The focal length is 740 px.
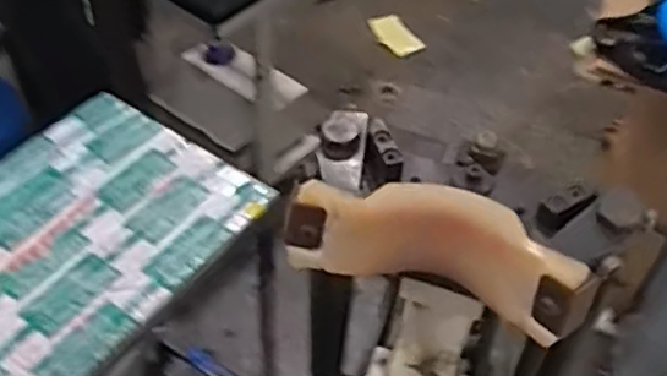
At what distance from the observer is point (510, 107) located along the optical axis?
2.286m

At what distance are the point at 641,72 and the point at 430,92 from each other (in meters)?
1.044

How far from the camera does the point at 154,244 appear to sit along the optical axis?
89.4cm

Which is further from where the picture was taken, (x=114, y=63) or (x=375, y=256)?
(x=114, y=63)

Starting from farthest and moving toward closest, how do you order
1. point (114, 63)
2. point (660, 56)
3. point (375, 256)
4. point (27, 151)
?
point (114, 63) > point (660, 56) > point (27, 151) > point (375, 256)

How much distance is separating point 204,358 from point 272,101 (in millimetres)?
608

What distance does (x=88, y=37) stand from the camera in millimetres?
1462

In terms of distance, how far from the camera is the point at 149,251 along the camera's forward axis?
88.8 cm

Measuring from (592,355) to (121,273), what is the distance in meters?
1.185

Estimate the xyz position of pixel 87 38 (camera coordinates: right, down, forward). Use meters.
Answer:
(-0.488, -0.296, 1.465)

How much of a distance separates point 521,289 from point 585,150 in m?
1.695

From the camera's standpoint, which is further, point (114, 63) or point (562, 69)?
point (562, 69)

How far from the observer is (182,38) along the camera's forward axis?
5.908 ft

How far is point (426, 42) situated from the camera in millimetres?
2444

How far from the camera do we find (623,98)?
220.0 centimetres

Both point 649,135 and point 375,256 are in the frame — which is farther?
point 649,135

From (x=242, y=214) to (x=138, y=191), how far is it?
0.476 ft

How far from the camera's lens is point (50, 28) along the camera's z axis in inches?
54.71

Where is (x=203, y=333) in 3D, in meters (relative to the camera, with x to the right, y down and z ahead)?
(-0.291, 0.326, 1.655)

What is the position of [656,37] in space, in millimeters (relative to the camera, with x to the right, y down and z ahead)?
(578, -269, 1323)

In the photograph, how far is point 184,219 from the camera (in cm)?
92.0

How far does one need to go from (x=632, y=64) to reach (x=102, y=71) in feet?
3.446

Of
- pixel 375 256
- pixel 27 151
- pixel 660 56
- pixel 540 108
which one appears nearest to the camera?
pixel 375 256
